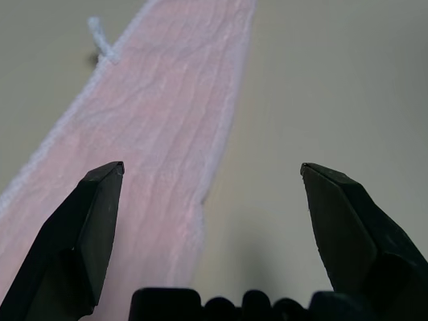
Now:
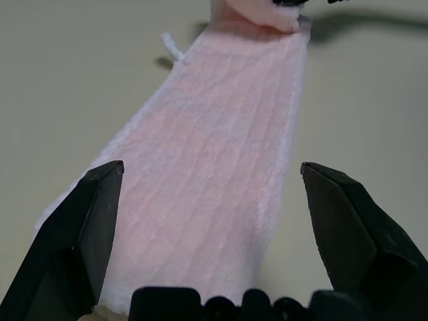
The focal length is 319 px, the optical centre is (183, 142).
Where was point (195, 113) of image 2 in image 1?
[115, 129]
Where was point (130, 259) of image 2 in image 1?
hidden
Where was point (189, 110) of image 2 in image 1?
[109, 126]
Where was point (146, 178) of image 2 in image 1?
hidden
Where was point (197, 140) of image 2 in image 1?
hidden
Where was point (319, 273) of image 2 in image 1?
hidden
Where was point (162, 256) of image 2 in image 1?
hidden
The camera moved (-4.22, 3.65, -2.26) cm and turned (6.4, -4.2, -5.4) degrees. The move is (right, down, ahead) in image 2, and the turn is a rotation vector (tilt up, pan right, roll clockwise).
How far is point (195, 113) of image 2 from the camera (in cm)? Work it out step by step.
In image 1: (115, 129)
Lens distortion: small
With the camera's turn undone = (115, 129) rotated by (-6.4, 4.2, 5.4) degrees = (139, 159)
Parallax in x = 139 - 195 = -56 px
Pixels from centre = 139 - 183 = -44 px
Depth = (focal length × move right - pixels from centre × move ahead) / parallax = (319 × (-4.22) - (-44) × (-2.26)) / (-56) = (-1346.18 - 99.44) / (-56) = -1445.62 / (-56) = 25.8 cm
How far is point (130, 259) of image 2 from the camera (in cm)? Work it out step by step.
In image 1: hidden, so can't triangulate
Estimated depth ≈ 17.1 cm
